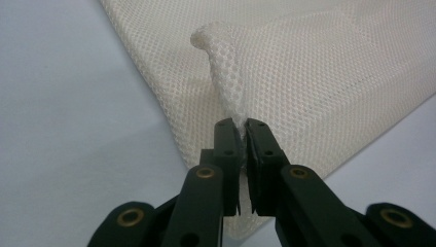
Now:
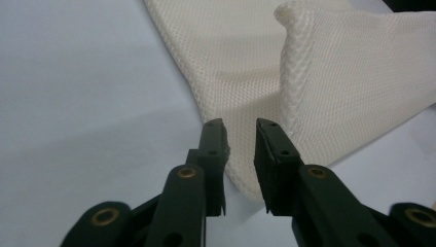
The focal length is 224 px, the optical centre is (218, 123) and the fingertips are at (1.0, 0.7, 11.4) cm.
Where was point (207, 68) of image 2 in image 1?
[175, 77]
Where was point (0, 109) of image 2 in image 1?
out of view
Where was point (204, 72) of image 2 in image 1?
[171, 83]
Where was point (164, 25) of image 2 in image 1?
[125, 34]
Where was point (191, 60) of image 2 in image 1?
[156, 70]
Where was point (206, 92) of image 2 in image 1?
[174, 105]
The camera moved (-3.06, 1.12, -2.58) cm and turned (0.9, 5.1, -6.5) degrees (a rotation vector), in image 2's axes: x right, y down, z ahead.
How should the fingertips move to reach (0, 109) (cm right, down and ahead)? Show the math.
Match in image 1: out of view, so can't triangulate
Estimated depth: about 12.9 cm
Right of the camera = (x - centre x) * depth / focal length = (0 - 218) * 12.9 / 224 = -12.6 cm
Down from the camera = (y - centre y) * depth / focal length = (109 - 123) * 12.9 / 224 = -0.8 cm
From the fingertips = (right, down, depth) - fingertips = (-12.6, -0.8, 12.9) - (1.0, 0.7, 11.4) = (-13.6, -1.5, 1.5) cm
Would the fingertips close on that exact spot? no
